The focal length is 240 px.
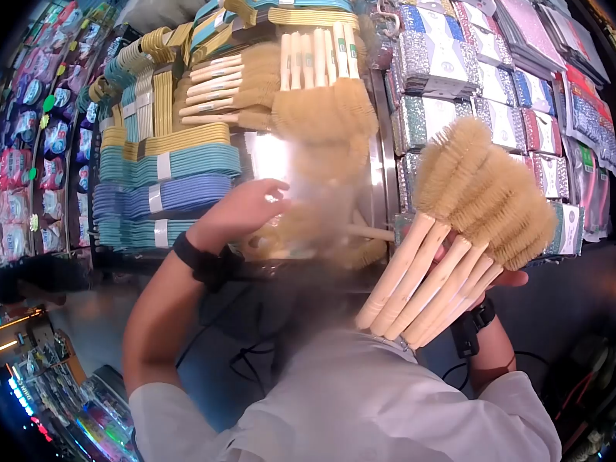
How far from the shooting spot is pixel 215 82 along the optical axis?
430mm

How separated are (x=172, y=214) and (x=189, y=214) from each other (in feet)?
0.126

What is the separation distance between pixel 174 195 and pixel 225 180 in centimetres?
11.6

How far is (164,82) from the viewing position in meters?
0.411

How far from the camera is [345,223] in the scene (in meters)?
0.449

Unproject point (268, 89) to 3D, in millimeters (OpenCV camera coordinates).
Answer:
(-83, -287, 413)

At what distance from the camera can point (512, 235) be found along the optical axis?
18.0 cm

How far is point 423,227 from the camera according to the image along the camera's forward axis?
20.0 cm

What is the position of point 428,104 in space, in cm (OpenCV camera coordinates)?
(19.1, -20.5, 30.5)

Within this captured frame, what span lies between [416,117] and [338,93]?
0.144 metres

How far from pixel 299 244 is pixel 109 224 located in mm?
442

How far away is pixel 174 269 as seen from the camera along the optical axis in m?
0.238

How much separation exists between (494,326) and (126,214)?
711 mm

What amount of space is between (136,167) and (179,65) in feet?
1.064

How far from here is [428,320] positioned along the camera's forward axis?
0.224 metres

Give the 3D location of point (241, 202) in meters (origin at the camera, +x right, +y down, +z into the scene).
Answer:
(-0.081, -0.035, 0.282)

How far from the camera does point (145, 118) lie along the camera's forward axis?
0.442 metres

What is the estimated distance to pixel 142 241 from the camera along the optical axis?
425 millimetres
